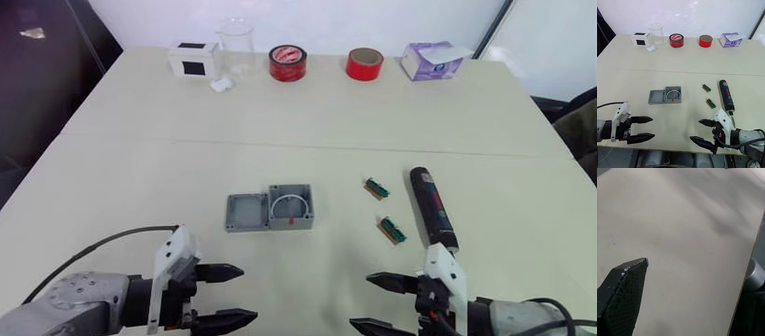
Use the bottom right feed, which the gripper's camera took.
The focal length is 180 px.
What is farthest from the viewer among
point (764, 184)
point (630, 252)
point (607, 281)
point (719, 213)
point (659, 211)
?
point (764, 184)

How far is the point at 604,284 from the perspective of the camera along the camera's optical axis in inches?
2.70

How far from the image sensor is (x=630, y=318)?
0.076 metres

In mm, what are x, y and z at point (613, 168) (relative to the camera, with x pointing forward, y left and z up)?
(182, 69, 85)

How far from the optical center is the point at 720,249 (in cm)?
19.6

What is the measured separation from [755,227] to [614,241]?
0.663 ft

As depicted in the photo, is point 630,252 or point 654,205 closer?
point 630,252

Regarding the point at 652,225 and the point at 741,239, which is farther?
the point at 741,239

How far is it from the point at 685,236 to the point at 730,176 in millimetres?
185

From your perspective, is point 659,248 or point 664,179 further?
point 664,179

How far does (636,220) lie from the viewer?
0.534 feet

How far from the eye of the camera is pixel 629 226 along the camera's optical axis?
0.512 ft

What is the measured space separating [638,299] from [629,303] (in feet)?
0.039

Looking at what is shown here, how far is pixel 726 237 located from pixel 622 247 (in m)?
0.124

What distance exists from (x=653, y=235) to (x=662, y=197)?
54 millimetres

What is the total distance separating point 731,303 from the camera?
0.165m

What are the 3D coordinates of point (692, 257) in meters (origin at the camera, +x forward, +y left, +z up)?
(0.171, -0.011, -0.006)

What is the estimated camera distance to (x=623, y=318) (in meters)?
0.071

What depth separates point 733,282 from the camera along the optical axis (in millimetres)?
181

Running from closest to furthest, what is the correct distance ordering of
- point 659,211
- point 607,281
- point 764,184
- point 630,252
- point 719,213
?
point 607,281
point 630,252
point 659,211
point 719,213
point 764,184

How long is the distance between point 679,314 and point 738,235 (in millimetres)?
135

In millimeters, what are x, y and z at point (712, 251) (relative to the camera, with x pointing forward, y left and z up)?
(189, -35, 1)

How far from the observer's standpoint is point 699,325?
140mm
